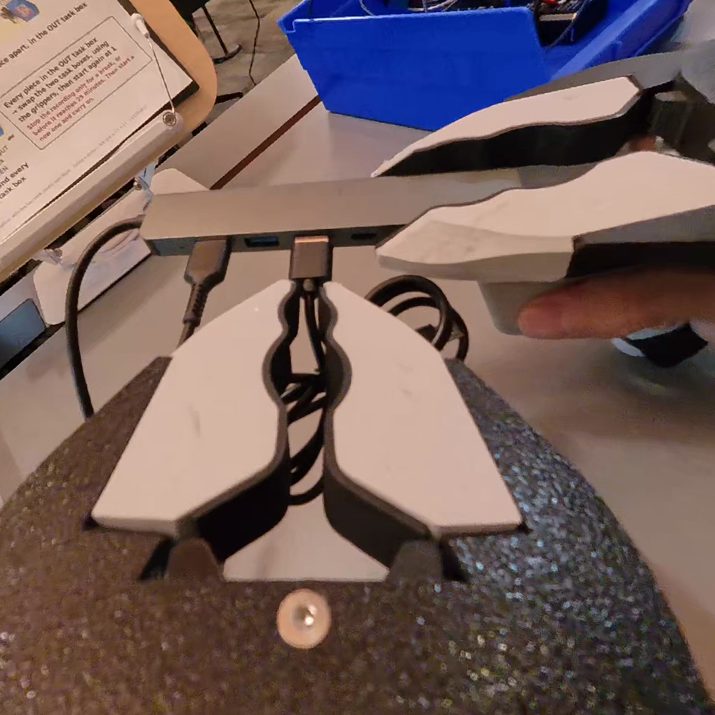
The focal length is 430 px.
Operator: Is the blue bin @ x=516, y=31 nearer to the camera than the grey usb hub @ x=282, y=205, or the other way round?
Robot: grey usb hub
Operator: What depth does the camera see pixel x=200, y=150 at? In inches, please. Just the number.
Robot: 21.2
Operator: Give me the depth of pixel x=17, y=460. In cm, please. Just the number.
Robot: 32.1
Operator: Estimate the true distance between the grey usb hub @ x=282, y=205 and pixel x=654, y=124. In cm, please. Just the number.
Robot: 12.7
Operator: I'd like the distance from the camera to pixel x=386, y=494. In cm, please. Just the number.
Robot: 7.0
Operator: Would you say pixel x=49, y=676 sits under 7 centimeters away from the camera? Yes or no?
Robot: yes
